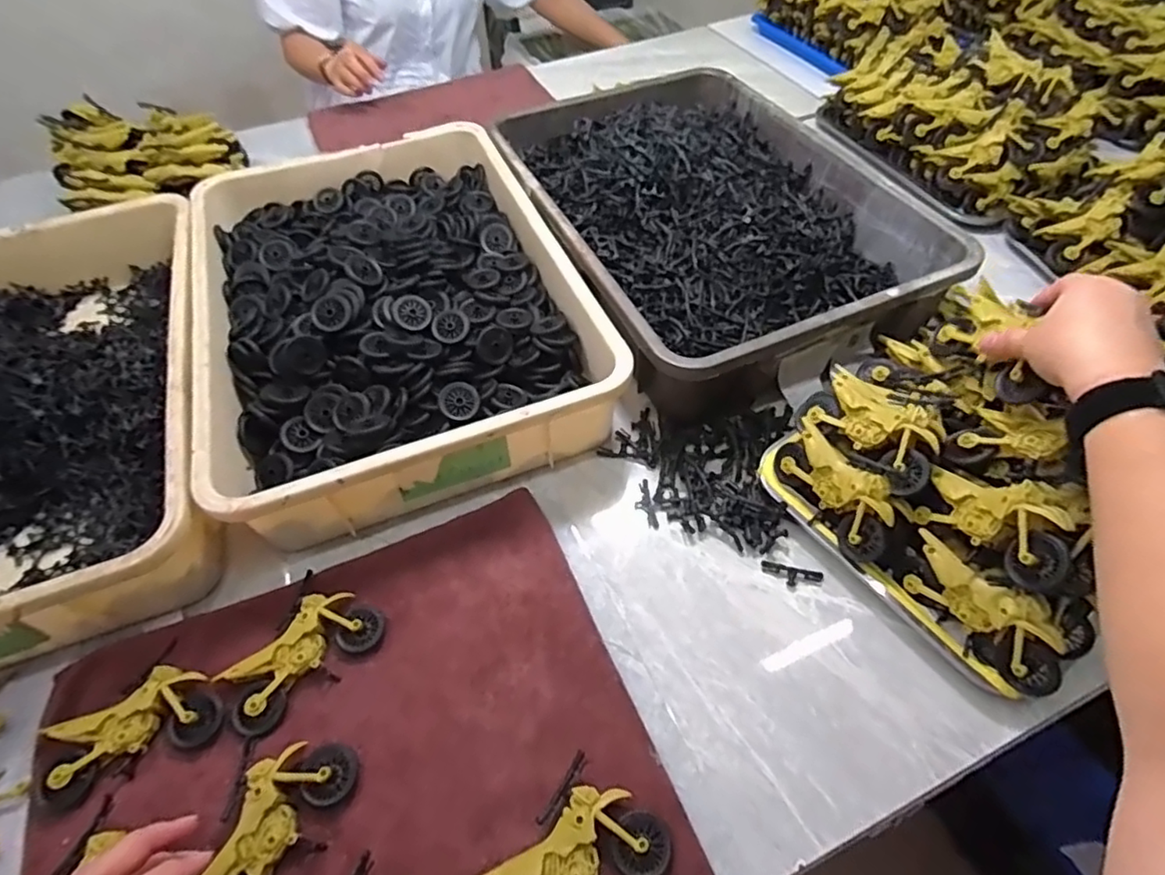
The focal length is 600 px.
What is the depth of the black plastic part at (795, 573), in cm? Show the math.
Edge pixels: (761, 568), (822, 582)
True span: about 5.1 cm
Span in pixels = sqrt((822 - 761)^2 + (582 - 568)^2) = 63 px
Depth = focal length * true span / span in pixels = 600 * 5.1 / 63 = 48.6 cm
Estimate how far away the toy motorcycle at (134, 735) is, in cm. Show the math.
Edge pixels: (45, 789), (207, 678)
True span: about 13.9 cm
Span in pixels = sqrt((207 - 45)^2 + (789 - 678)^2) = 196 px
Depth = focal length * true span / span in pixels = 600 * 13.9 / 196 = 42.6 cm
